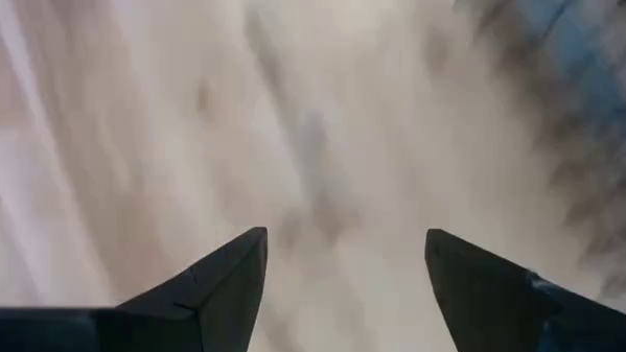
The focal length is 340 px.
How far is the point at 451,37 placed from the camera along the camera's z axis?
0.937ft

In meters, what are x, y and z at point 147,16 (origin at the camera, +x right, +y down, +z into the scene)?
(-0.136, -0.132, 0.274)

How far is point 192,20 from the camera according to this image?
0.276 meters

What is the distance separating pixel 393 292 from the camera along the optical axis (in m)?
0.258

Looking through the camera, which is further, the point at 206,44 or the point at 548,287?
the point at 206,44

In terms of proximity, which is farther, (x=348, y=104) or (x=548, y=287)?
(x=348, y=104)

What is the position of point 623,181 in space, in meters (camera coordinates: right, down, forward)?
(0.258, 0.004, 0.274)

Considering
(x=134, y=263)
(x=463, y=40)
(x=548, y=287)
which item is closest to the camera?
(x=548, y=287)

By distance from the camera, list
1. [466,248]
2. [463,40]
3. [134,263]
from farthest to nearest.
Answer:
[463,40] > [134,263] > [466,248]

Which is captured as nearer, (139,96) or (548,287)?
(548,287)

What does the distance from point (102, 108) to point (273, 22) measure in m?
0.155

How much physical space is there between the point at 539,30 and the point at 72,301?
1.445 ft

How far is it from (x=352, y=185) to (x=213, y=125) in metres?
0.121

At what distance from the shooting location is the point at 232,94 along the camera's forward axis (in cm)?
27.2

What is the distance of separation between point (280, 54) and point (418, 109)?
12.3 centimetres

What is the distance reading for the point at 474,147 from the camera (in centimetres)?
27.5

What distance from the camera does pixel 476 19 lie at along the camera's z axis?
0.946ft

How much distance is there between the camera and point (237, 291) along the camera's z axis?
0.074m

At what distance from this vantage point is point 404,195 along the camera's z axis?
268 millimetres

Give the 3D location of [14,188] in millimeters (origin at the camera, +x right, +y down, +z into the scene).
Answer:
(-232, 10, 256)

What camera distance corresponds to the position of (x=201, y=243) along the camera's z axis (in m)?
0.257

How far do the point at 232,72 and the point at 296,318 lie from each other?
0.661 ft

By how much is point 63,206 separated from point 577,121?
16.70 inches
